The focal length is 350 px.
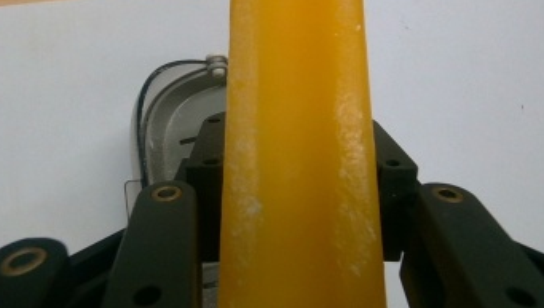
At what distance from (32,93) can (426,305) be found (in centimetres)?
19.8

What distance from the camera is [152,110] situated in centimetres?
15.3

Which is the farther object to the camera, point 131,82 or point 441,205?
point 131,82

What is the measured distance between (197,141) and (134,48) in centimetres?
12.8

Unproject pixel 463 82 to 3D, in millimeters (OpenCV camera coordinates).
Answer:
(135, -51, 245)

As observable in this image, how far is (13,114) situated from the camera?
171mm

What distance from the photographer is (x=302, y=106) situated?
3.03 inches

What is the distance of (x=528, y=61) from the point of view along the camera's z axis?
0.871ft

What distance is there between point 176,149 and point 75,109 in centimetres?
6.5

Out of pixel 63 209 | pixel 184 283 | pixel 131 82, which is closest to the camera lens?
pixel 184 283

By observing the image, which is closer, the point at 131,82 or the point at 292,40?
the point at 292,40

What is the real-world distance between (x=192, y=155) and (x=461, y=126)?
21.0 cm

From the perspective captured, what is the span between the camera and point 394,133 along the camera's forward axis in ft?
0.726

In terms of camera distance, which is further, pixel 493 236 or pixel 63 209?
pixel 63 209

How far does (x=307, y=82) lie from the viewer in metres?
0.078

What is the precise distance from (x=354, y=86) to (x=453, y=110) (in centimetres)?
19.0

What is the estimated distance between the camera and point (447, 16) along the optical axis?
258 millimetres

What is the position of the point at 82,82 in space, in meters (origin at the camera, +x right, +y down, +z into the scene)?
(-0.103, -0.039, 0.183)

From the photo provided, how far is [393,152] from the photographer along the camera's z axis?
8.8 cm

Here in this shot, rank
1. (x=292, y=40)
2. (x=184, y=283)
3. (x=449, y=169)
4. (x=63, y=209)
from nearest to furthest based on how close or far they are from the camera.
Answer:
(x=184, y=283) < (x=292, y=40) < (x=63, y=209) < (x=449, y=169)

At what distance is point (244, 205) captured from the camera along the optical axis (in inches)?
2.88

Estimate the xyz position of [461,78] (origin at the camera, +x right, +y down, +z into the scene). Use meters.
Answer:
(0.134, -0.053, 0.246)

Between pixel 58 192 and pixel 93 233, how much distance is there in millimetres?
27
